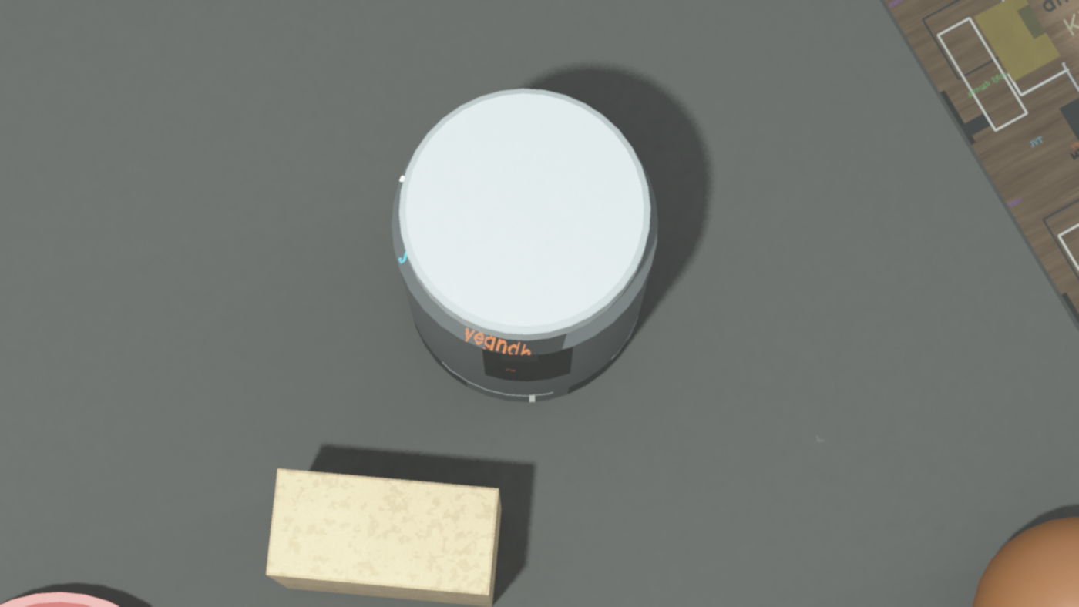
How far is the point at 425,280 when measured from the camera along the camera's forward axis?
692 mm

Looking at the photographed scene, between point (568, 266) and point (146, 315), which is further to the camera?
point (146, 315)

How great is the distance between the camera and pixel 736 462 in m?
0.810

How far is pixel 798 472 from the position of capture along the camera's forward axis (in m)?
0.810

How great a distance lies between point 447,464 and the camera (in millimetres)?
810

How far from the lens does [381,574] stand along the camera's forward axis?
734 mm

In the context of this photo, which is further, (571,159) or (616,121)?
(616,121)

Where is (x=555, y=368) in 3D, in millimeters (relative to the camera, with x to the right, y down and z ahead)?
(5, 20, 742)

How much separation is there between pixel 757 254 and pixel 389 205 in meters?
0.125

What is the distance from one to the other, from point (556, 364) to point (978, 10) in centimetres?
95.5

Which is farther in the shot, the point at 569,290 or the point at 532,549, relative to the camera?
the point at 532,549

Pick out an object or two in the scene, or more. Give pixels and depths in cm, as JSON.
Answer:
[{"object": "jar", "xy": [525, 243], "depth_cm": 69.3}]

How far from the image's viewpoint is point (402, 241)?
71.0 cm

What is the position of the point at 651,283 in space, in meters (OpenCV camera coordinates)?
(0.038, -0.007, 0.821)

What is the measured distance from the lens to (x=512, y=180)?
0.696 metres

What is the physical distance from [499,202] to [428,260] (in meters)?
0.027

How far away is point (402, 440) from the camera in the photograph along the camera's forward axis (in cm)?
81.1

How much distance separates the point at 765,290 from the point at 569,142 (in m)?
0.146
